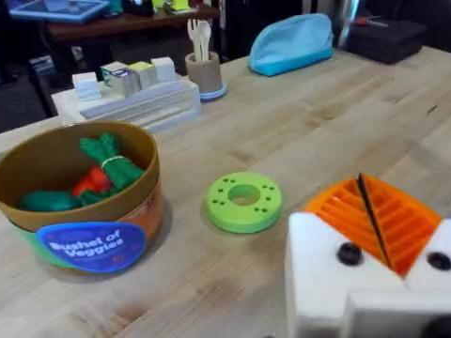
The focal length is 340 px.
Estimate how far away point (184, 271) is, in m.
0.335
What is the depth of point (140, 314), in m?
0.299
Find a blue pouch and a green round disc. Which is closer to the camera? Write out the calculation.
Blue pouch: at (292, 42), depth ≈ 72.4 cm
Green round disc: at (242, 202), depth ≈ 40.5 cm
Depths: 40.5 < 72.4
Closer: green round disc
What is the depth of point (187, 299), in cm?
31.2
